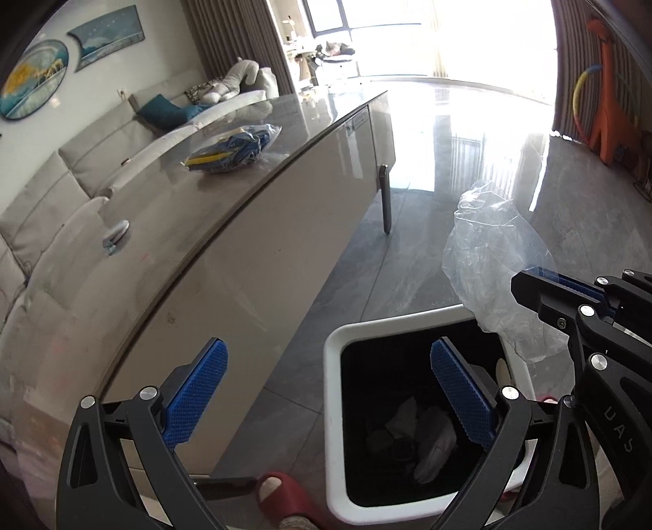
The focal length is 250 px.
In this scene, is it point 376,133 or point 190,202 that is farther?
point 376,133

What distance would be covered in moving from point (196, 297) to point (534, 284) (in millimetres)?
255

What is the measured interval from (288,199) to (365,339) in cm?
19.2

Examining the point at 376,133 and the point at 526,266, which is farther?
the point at 376,133

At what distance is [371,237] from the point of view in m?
0.75

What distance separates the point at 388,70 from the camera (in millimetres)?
2808

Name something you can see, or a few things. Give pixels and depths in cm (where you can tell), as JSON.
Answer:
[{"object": "orange toy", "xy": [611, 106]}, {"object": "long grey table", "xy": [171, 220], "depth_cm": 25.1}, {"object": "red slipper", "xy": [281, 497]}]

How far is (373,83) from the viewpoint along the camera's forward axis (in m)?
2.85

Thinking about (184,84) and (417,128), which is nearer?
(417,128)

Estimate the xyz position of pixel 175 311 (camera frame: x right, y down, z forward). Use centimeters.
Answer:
(-13.6, 3.5, 19.5)

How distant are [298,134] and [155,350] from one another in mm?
337

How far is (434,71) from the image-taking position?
2.50 metres

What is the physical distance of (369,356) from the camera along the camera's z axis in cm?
26.8

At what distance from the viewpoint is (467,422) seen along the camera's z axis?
6.7cm

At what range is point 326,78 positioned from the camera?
2.95m

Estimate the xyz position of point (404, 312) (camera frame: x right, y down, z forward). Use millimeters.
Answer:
(183, 94, 563)

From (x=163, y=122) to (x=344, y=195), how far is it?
186.9 centimetres

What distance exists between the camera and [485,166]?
0.93 m
